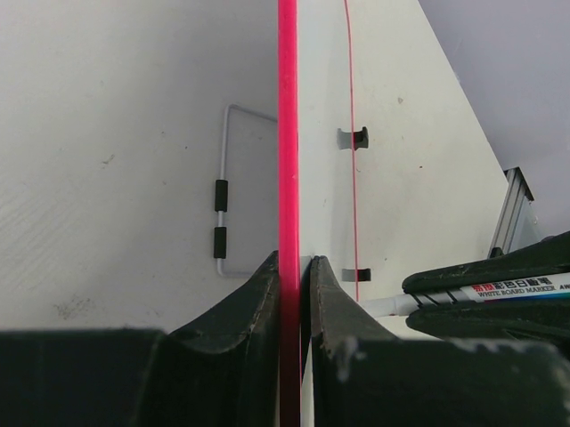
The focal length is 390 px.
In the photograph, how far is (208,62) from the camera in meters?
0.341

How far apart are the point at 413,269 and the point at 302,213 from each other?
41.5 centimetres

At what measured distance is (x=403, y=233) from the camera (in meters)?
0.487

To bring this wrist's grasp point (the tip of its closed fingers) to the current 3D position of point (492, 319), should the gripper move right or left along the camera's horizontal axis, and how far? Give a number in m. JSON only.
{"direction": "right", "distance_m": 0.077}

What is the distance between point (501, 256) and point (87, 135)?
0.875 feet

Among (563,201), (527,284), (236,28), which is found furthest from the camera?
(563,201)

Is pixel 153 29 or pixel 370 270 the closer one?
pixel 153 29

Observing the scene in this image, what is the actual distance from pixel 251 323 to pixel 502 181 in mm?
757

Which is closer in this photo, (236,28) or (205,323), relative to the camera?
(205,323)

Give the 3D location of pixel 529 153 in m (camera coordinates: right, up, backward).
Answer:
(0.481, 0.118, -0.721)

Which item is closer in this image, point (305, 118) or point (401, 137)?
point (305, 118)

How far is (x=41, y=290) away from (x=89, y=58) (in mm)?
162

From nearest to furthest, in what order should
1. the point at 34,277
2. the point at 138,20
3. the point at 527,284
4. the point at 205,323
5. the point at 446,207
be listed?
1. the point at 205,323
2. the point at 527,284
3. the point at 34,277
4. the point at 138,20
5. the point at 446,207

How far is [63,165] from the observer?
10.39 inches

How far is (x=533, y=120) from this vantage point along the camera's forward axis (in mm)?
671

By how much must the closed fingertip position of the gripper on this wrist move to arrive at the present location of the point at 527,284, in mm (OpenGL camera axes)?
(94, -10, 0)

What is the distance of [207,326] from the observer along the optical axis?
7.9 cm

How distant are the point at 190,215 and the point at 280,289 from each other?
0.219 meters

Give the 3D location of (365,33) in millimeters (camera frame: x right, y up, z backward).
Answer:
(103, 229, -485)

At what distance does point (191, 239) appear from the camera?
0.312 metres

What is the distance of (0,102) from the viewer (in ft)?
0.811

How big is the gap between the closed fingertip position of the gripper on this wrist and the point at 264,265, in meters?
0.026

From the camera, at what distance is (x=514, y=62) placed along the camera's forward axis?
62.4cm

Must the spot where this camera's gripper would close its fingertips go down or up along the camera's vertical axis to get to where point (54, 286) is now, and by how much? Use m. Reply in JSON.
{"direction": "down", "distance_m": 0.028}

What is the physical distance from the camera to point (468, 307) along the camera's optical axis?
152 mm

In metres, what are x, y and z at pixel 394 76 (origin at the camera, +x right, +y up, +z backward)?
(0.148, 0.186, -0.512)

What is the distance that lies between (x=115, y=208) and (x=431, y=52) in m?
0.524
